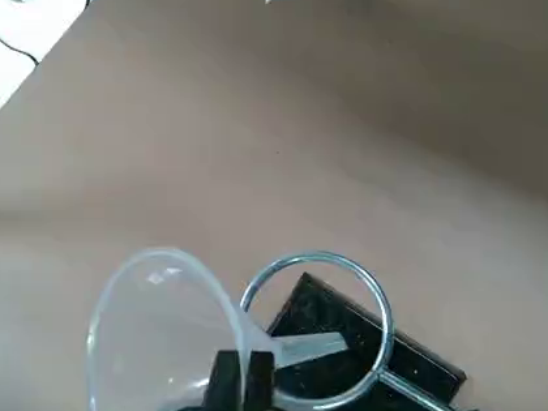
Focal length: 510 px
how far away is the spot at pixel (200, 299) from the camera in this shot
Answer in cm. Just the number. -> 22.8
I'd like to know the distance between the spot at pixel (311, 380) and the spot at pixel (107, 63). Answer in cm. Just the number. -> 52.2
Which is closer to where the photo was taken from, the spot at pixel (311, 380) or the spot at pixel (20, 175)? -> spot at pixel (311, 380)
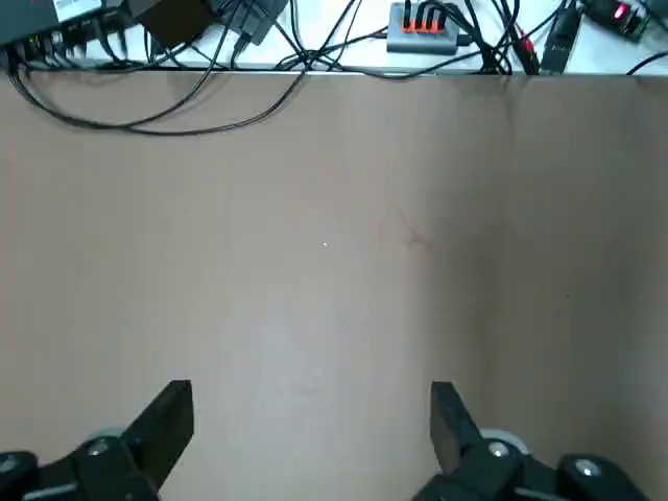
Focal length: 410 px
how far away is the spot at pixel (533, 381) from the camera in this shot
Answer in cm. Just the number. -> 53.5
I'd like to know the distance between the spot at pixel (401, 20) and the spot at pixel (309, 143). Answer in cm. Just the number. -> 21.1
